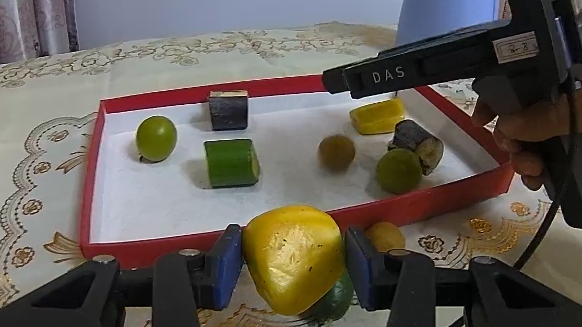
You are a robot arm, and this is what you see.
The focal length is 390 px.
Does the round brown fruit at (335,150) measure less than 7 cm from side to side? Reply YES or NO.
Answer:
YES
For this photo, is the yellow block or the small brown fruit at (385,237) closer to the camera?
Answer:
the small brown fruit
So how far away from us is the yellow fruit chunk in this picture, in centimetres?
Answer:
~13.3 cm
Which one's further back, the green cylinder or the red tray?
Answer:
the green cylinder
